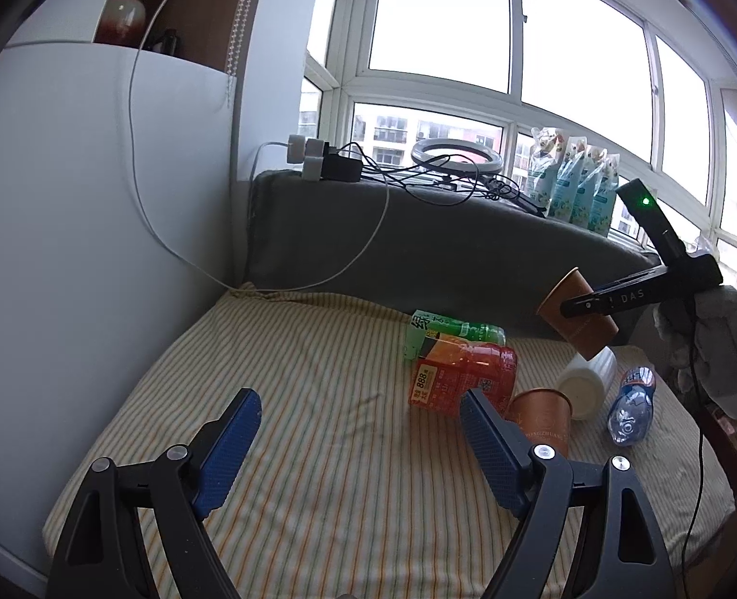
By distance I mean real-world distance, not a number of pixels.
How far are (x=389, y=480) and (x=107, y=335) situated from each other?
32.9cm

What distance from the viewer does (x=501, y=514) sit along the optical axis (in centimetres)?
17.6

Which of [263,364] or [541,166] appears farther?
[541,166]

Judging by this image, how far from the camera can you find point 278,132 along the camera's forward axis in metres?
0.56

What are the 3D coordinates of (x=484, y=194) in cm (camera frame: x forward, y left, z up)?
(50.7, -22.0, 19.9)

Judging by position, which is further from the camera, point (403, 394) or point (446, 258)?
point (446, 258)

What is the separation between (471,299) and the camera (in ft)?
1.56

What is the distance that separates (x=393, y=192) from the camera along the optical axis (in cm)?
43.0

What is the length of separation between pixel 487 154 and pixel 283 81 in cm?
55.2

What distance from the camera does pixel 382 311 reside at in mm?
466

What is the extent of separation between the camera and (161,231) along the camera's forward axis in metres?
0.32

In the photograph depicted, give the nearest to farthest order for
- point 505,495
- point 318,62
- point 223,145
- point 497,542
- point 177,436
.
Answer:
point 505,495
point 497,542
point 177,436
point 223,145
point 318,62

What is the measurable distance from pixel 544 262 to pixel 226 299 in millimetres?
532

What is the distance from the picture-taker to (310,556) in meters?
0.14

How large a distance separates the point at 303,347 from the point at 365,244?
0.19 metres

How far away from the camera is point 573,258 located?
0.43 m

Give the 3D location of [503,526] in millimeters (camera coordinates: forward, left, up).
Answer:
(165, -109, -177)

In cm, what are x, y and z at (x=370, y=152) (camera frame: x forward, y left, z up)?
(112.9, -1.3, 61.0)

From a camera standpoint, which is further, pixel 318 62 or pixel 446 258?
pixel 318 62

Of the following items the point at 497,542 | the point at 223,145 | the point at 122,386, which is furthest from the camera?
the point at 223,145

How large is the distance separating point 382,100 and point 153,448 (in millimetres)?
1255

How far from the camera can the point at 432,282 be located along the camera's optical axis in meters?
0.47
